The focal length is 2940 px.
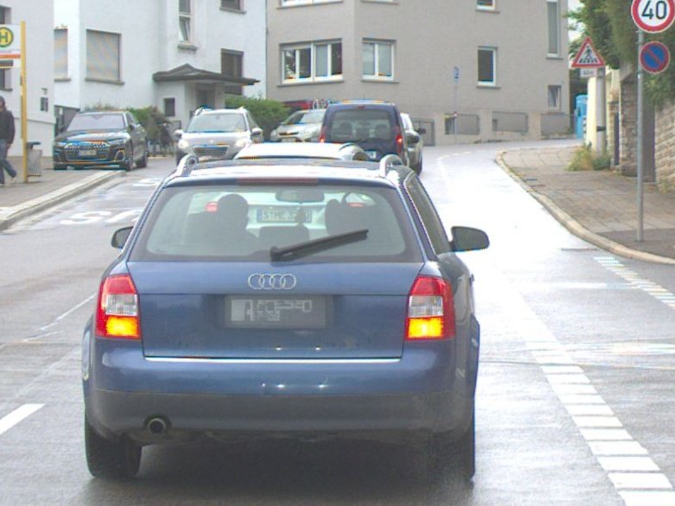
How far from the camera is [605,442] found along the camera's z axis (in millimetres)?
15251

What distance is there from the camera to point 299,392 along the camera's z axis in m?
11.8

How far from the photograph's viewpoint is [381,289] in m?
12.0

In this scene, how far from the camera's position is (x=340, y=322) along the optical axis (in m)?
11.9

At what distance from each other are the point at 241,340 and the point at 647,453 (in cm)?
356

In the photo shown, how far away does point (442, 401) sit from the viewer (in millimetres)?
11860

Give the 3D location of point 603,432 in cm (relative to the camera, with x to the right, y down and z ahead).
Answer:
(142, 95, 1570)

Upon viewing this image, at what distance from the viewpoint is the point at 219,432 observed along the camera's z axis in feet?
38.8

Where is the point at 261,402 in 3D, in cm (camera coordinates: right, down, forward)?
(-31, 60, 1179)

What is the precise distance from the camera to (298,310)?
11848mm

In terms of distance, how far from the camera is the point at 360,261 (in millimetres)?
12091

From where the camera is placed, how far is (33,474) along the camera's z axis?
13741mm

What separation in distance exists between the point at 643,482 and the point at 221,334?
2.74m

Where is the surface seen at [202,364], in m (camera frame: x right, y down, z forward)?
(-0.54, 0.45, 11.88)
